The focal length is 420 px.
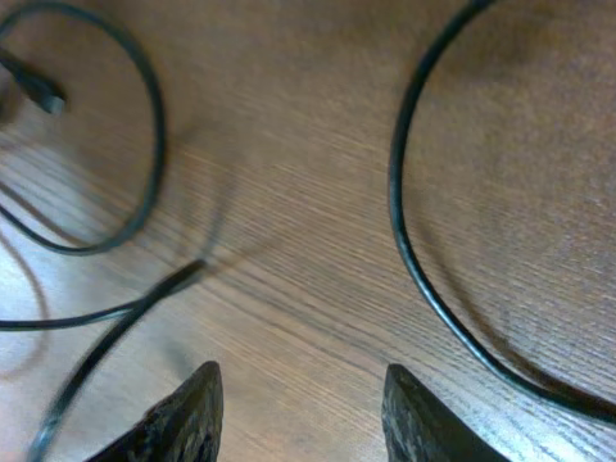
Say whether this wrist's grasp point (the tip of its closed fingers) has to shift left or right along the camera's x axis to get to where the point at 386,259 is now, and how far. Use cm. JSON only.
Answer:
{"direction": "right", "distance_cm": 3.9}

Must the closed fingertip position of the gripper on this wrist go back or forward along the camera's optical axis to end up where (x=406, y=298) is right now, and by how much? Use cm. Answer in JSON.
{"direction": "forward", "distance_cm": 10.3}

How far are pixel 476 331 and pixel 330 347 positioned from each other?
73 mm

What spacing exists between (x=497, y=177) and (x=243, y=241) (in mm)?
131

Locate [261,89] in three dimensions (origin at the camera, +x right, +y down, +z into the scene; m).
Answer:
(-0.024, -0.073, 0.215)

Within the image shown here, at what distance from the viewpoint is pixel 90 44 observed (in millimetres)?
258

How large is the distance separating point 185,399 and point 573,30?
18.4 centimetres

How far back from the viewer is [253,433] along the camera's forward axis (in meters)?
0.245

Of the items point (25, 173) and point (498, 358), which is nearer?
point (498, 358)

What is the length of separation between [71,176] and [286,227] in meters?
0.166

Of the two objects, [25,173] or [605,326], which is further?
[25,173]

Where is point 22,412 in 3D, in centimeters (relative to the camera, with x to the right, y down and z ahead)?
(-23.6, 15.0, 33.9)

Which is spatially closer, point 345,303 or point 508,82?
point 508,82

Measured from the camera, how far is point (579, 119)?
16.2 centimetres

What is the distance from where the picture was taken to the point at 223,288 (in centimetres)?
24.0

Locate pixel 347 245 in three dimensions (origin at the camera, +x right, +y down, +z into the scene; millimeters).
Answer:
(19, 7, 207)

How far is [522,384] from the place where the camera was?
0.179m

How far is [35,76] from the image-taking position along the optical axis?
27.8cm

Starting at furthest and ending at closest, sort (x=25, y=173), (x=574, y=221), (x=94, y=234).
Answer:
1. (x=25, y=173)
2. (x=94, y=234)
3. (x=574, y=221)

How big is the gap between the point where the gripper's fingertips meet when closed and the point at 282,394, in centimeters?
15.0

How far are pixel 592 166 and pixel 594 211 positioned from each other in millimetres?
18

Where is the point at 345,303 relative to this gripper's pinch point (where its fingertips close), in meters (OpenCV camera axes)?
(0.020, 0.002, 0.116)

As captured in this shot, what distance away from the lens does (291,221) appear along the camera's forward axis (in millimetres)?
217

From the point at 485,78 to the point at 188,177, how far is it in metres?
0.162

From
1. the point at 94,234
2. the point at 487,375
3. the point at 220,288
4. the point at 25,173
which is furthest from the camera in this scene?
the point at 25,173

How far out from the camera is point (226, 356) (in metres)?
0.246

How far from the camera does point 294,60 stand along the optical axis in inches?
8.09
